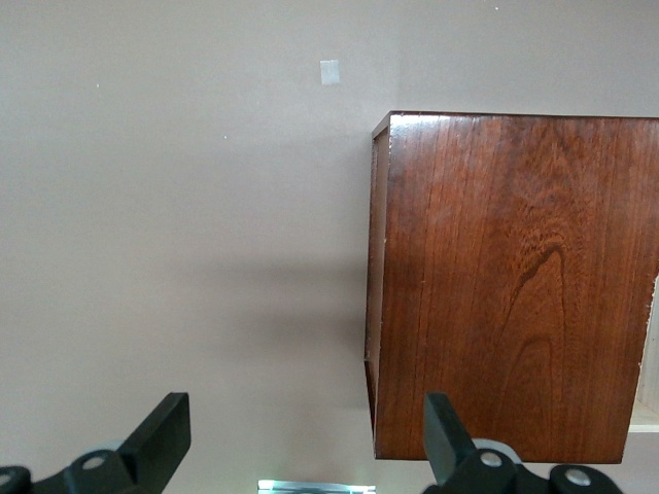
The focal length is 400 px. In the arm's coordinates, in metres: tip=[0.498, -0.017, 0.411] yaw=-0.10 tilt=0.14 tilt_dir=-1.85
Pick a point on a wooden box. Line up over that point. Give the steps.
Wooden box: at (516, 278)
Where the gripper would land: (332, 228)
Gap right in the image ≈ 0.174 m
Gap up in the image ≈ -0.013 m
Image right, in the arm's axes = (cos(yaw), sin(yaw)) = (cos(-0.10), sin(-0.10)) = (0.995, -0.100)
Image up, in the arm's axes = (-sin(yaw), cos(yaw)) = (0.100, 0.995)
Move = gap right × image right + gap up × image up = 0.174 × (0.995, -0.100) + (-0.013) × (0.100, 0.995) = (0.172, -0.030) m
New position = tip + move = (0.498, -0.017) + (0.172, -0.030) = (0.670, -0.047) m
Distance to move = √(0.172² + (-0.030)²) = 0.175 m
Already lined up (within 0.02 m)? 0.175 ≥ 0.02, so no
